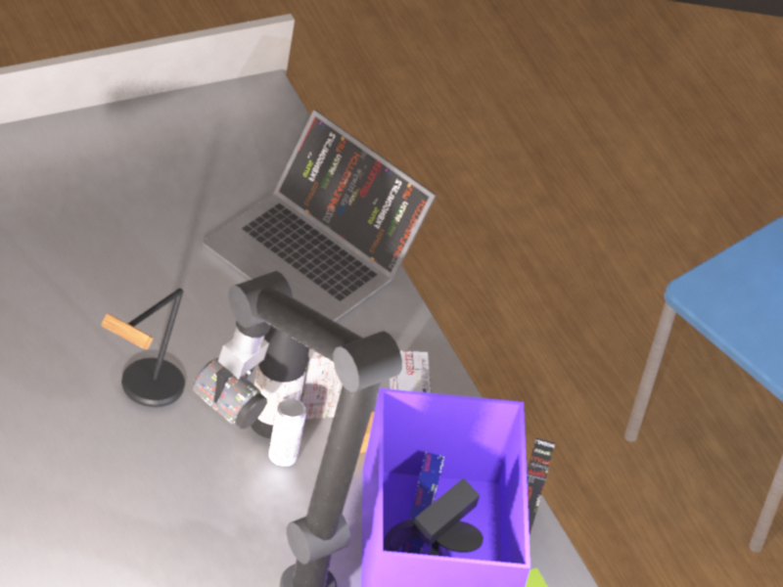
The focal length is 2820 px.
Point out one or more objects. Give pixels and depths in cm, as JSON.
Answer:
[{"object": "block", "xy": [445, 512], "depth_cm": 484.0}, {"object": "laptop", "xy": [329, 222], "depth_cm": 556.5}]

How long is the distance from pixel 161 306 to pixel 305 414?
1.186 feet

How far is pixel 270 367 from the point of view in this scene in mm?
5058

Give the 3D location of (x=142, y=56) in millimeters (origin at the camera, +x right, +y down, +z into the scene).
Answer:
(-505, -481, 5706)

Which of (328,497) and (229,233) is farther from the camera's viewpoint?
(229,233)

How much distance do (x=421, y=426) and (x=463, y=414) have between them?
8.2cm

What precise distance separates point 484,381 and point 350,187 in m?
0.86

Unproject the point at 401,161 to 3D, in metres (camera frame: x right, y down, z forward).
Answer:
(0.024, -0.313, 6.701)

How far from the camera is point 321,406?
5214mm

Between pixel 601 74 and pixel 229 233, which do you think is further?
pixel 601 74

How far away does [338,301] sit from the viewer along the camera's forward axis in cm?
544.1

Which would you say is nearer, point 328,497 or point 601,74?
point 328,497

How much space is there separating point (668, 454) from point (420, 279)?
716 mm

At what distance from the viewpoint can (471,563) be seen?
187.54 inches

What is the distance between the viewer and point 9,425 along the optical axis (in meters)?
5.12

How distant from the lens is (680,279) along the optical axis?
5889 millimetres

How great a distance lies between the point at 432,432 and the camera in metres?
5.09

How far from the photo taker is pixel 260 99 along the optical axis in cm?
583.5
